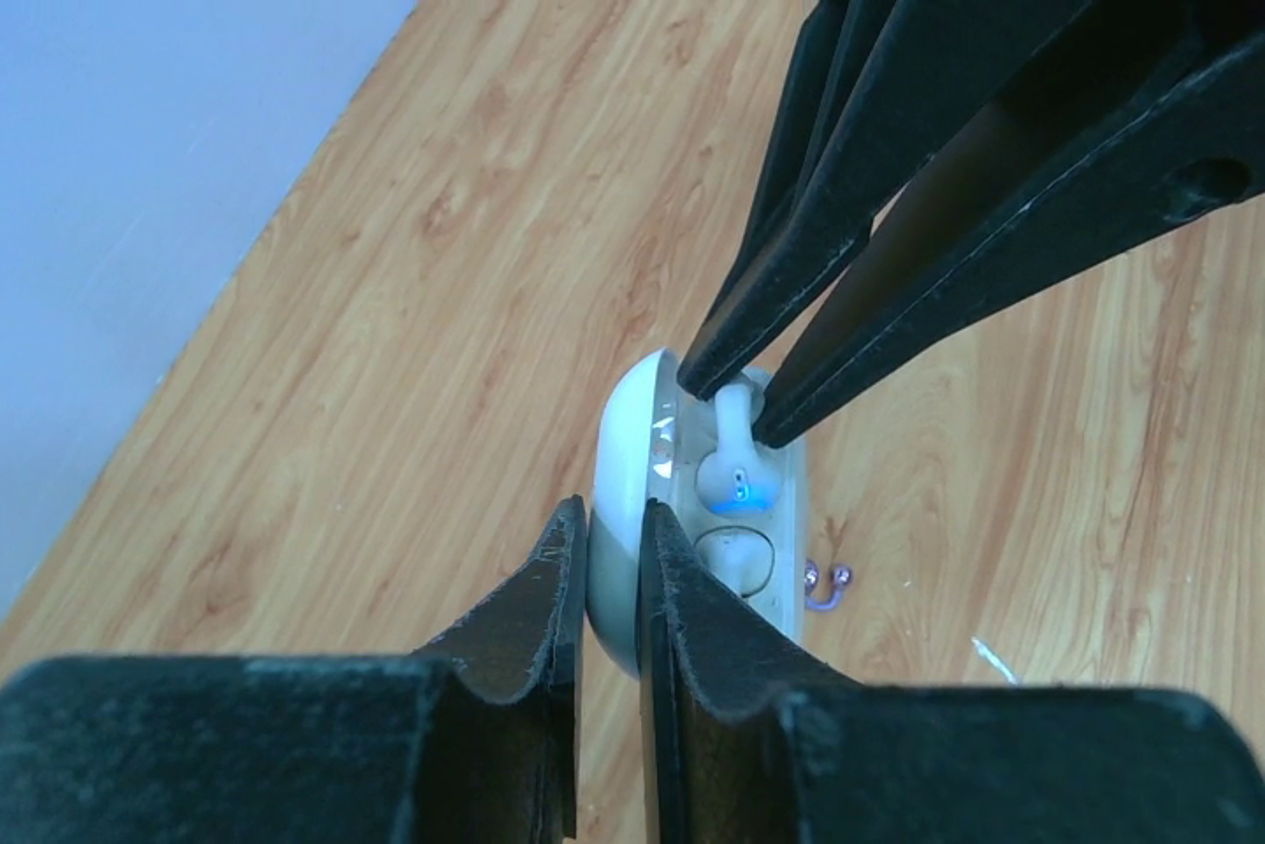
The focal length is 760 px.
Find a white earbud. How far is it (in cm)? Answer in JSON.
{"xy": [738, 482], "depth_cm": 14.6}
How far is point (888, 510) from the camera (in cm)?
41.0
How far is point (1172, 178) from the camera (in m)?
0.092
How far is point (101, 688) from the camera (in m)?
0.033
